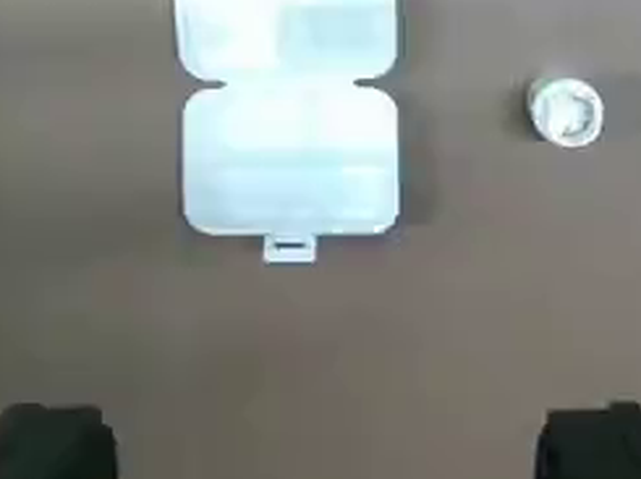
I'm curious how wide the medicine bottle is.
1. 36 mm
2. 10 mm
3. 19 mm
4. 70 mm
Answer: 1
What's the range from the camera to the medicine box?
1. 515 mm
2. 310 mm
Answer: 1
So how far away from us is the medicine bottle in this picture?
1. 245 mm
2. 486 mm
3. 123 mm
4. 964 mm
Answer: 2
Determine the distance from the medicine box at [286, 87] to the medicine bottle at [566, 113].
1. 141 mm
2. 100 mm
Answer: 1
